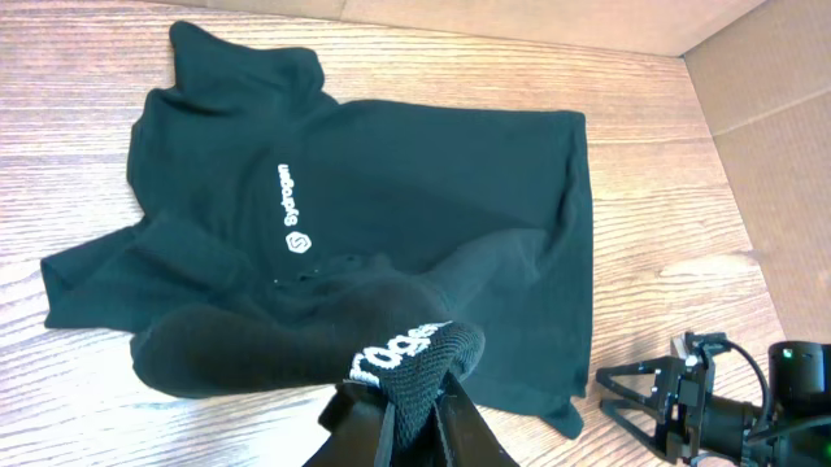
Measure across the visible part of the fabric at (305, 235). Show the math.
Real size: about 51.7 cm
Edges: (137, 199), (591, 298)
Size in pixels = sqrt((591 - 137)^2 + (298 - 199)^2) = 465 px
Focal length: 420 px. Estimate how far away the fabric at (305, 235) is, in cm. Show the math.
Depth = focal length * real size / size in pixels = 420 * 51.7 / 465 = 46.7 cm
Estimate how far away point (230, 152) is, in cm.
41.0
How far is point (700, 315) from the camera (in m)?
0.633
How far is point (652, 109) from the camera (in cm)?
71.4
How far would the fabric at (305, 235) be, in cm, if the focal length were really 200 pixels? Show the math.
Depth = focal length * real size / size in pixels = 200 * 51.7 / 465 = 22.2 cm
